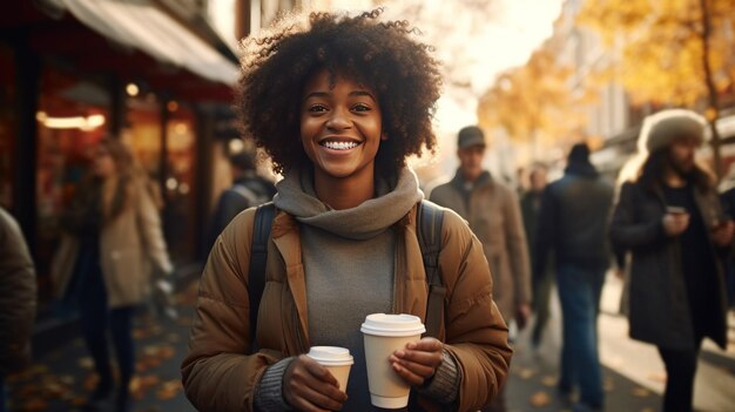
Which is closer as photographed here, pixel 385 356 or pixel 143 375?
pixel 385 356

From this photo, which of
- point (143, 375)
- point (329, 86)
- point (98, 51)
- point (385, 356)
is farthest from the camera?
point (98, 51)

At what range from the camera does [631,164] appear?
16.7 feet

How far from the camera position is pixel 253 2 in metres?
18.5

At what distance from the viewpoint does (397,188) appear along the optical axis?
7.47 ft

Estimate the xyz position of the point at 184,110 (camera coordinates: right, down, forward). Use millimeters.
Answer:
(-3585, -1868, 14164)

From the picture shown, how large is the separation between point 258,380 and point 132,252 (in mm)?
4166

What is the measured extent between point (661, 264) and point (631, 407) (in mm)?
1847

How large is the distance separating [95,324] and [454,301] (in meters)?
4.27

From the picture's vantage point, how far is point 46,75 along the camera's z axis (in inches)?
326

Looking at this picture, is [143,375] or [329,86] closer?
[329,86]

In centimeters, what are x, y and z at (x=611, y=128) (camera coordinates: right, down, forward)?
(1227, -390, 3631)

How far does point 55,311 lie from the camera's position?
230 inches

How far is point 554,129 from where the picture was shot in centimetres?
3400

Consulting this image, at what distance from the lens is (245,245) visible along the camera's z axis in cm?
220

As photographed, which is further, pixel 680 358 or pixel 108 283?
pixel 108 283

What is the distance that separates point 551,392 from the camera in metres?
6.35

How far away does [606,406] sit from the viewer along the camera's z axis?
585 cm

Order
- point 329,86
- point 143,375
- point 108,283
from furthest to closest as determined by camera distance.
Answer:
point 143,375
point 108,283
point 329,86

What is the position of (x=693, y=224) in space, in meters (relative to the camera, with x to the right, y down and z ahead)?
(2.09, 0.12, 4.63)

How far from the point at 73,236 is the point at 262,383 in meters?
4.36

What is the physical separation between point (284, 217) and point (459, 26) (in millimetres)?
15092

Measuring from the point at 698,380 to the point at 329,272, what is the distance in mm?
5765
